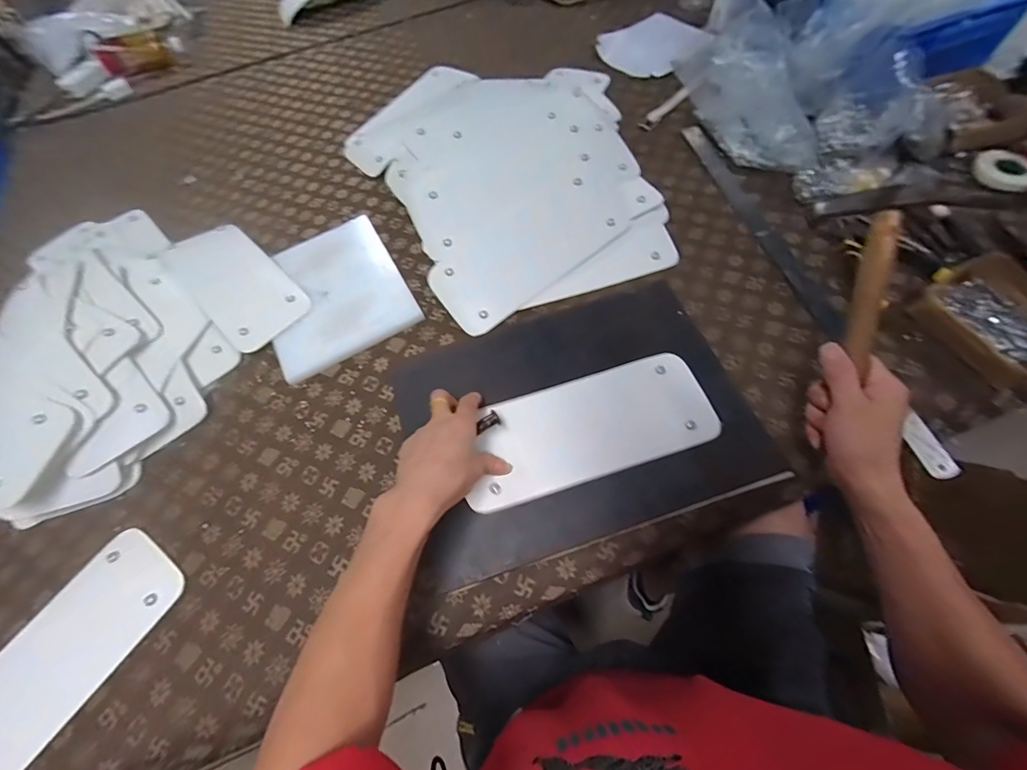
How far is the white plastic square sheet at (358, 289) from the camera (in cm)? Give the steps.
Opposite edges: (272, 344), (403, 278)
Actual size ≈ 21.8 cm
Apparent size = √((403 - 272)² + (344 - 278)²) = 147 px
Focal length ≈ 430 px
Distance from the camera = focal length × actual size / apparent size = 430 × 21.8 / 147 = 63.8 cm
